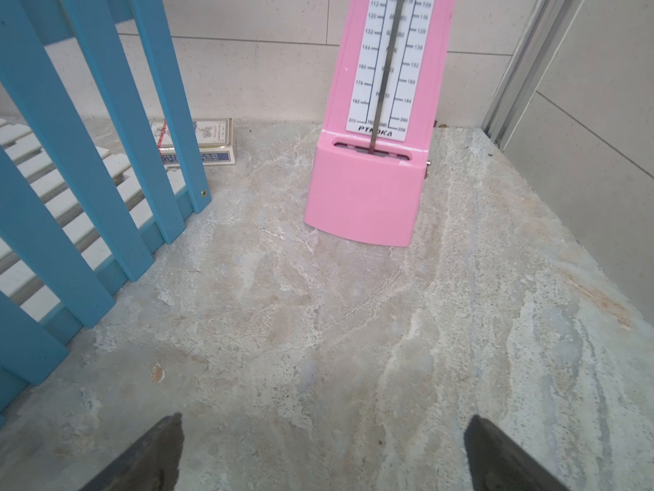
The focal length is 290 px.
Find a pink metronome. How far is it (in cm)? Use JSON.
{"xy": [371, 154], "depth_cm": 20.6}
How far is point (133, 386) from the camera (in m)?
0.17
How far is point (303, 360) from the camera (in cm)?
18.0
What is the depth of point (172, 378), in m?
0.17
